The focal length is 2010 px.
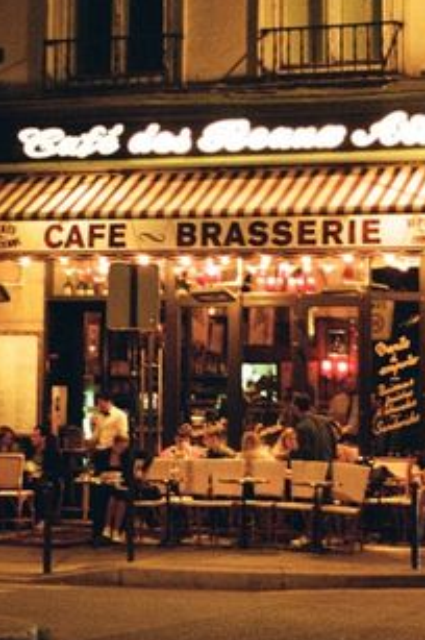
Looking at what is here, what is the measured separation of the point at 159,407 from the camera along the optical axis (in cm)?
2390

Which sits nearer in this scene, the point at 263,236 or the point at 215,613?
the point at 215,613

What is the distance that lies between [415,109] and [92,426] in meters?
5.41

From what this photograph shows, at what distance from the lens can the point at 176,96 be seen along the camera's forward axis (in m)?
23.2

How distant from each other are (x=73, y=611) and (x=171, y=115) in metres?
9.38

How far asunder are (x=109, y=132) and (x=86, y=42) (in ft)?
4.36

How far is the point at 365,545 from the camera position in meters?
21.6

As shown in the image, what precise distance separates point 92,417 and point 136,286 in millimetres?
5235

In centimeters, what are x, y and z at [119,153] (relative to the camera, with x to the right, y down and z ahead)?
(-109, -195, 2341)

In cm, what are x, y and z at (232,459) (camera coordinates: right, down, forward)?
(21, 149, 2166)

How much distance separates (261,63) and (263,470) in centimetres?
482

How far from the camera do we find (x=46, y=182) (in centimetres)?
2380

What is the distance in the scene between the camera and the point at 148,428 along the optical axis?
24.0 metres

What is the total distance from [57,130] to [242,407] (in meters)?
3.95

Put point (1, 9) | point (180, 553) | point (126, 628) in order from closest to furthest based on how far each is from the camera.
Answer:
1. point (126, 628)
2. point (180, 553)
3. point (1, 9)

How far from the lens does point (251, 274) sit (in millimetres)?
23321

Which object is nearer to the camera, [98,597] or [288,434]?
[98,597]

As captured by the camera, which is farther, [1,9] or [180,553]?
[1,9]

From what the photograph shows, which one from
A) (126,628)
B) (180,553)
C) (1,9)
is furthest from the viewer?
(1,9)

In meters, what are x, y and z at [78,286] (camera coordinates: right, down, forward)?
(-1.63, -0.40, 24.35)

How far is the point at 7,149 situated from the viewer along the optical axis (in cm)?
2415

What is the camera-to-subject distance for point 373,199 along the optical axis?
21314mm

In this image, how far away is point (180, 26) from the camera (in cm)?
2345
